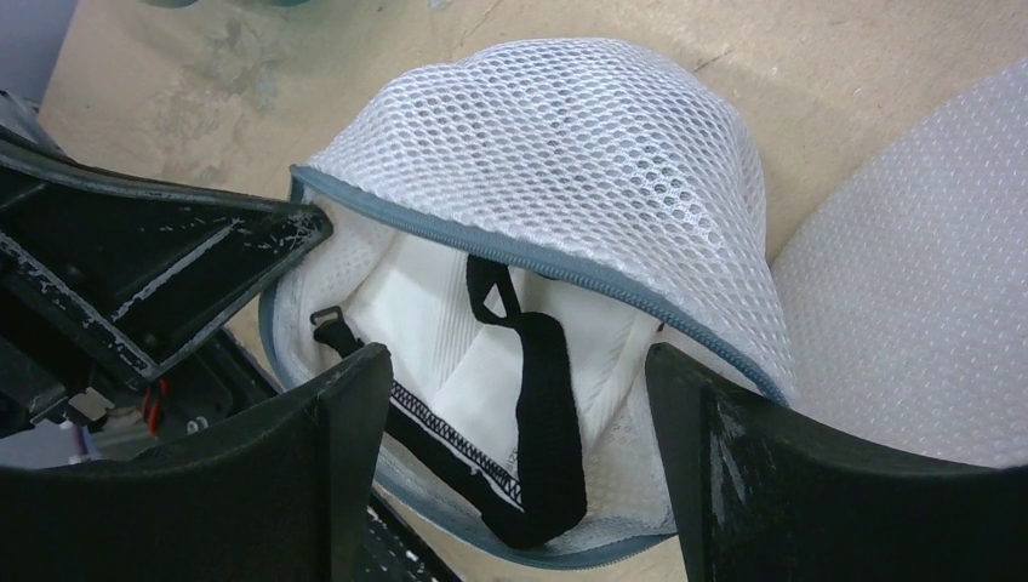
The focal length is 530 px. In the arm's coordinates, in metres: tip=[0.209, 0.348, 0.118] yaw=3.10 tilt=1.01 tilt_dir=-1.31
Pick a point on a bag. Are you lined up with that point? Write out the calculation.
Bag: pixel (537, 182)
Where the gripper would land if lowered straight down: (546, 350)
Gap right in the image ≈ 0.012 m
Gap up in the image ≈ 0.045 m
Image right, in the arm's axes = (cos(yaw), sin(yaw)) = (cos(3.10), sin(3.10)) = (-0.999, 0.042)
Image up, in the arm's axes = (-sin(yaw), cos(yaw)) = (-0.042, -0.999)
Move = gap right × image right + gap up × image up = 0.012 × (-0.999, 0.042) + 0.045 × (-0.042, -0.999) = (-0.014, -0.044) m
New position = tip + move = (0.209, 0.348) + (-0.014, -0.044) = (0.195, 0.304) m
Distance to move = √((-0.014)² + (-0.044)²) = 0.046 m
Lined up (within 0.02 m)? 0.046 ≥ 0.02, so no
